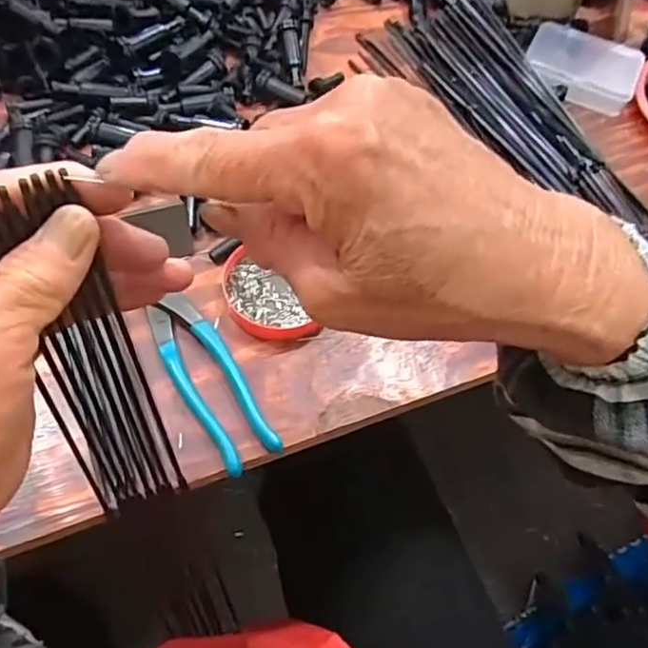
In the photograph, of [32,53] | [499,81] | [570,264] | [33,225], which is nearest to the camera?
[570,264]

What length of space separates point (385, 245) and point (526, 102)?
0.450 meters

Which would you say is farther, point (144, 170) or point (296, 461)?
point (296, 461)

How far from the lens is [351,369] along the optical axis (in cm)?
41.3

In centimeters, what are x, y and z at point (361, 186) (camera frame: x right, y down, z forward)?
(1.0, -3.6, 16.3)

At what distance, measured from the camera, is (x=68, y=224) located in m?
0.204

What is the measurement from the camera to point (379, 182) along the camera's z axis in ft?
0.533

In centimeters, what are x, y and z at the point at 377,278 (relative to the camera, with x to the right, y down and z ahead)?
(1.5, -1.3, 17.4)

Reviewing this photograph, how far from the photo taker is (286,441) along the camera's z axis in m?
0.388

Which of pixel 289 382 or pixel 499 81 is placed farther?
pixel 499 81

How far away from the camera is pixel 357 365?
41.4 cm

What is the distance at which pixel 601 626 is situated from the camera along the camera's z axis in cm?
101.6

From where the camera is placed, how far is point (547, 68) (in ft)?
1.877

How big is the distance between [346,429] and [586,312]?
0.236 metres

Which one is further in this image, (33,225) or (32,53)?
(32,53)

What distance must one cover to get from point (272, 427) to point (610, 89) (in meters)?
0.447

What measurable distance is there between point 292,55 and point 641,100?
0.327 metres

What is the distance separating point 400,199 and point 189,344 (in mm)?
283

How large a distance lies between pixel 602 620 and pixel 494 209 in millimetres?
1077

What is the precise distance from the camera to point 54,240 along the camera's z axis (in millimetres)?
204

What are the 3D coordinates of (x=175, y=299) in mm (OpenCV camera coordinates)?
(-101, -17, 421)

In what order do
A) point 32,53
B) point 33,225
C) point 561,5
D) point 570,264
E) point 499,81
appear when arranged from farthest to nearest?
point 561,5 > point 499,81 > point 32,53 > point 33,225 > point 570,264

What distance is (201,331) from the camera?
41.3 centimetres
